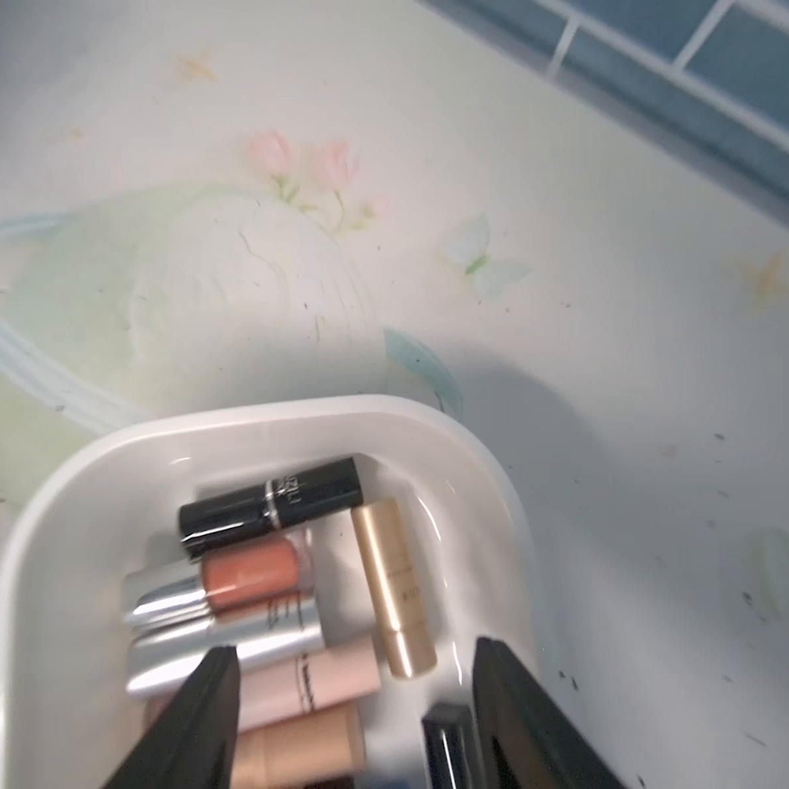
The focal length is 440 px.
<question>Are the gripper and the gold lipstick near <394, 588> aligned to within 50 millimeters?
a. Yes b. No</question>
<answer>b</answer>
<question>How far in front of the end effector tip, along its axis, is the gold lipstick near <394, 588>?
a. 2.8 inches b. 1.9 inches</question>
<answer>a</answer>
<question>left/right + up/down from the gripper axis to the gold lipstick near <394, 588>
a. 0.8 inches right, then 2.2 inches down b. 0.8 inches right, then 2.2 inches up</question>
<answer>a</answer>
